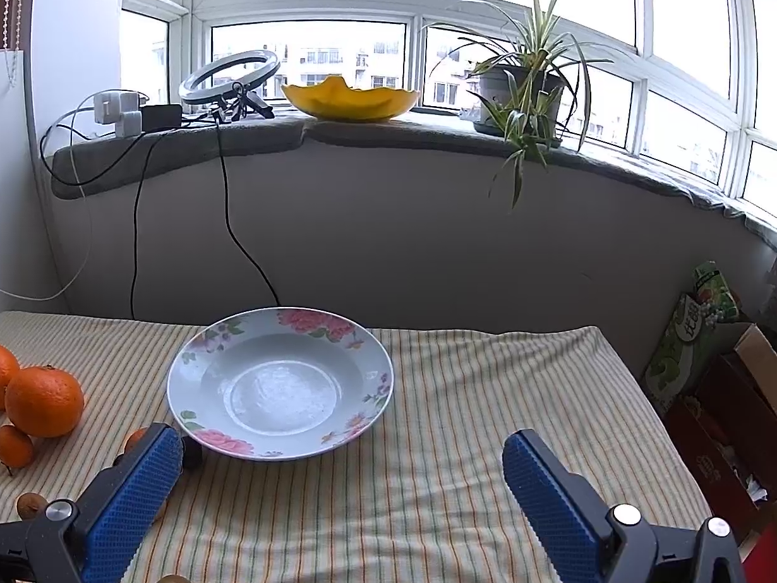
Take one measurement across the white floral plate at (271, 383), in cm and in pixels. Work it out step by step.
Physical size ≈ 17.5 cm
Edges: (166, 387), (393, 381)
Apparent size = √((393 − 166)² + (387 − 381)²) = 227 px
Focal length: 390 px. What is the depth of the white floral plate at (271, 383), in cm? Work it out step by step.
Depth = focal length × physical size / apparent size = 390 × 17.5 / 227 = 30.1 cm
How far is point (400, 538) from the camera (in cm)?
21.1
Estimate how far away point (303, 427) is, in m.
0.28
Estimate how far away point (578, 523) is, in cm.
6.1
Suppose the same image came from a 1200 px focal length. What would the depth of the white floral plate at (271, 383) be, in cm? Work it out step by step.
Depth = focal length × physical size / apparent size = 1200 × 17.5 / 227 = 92.5 cm
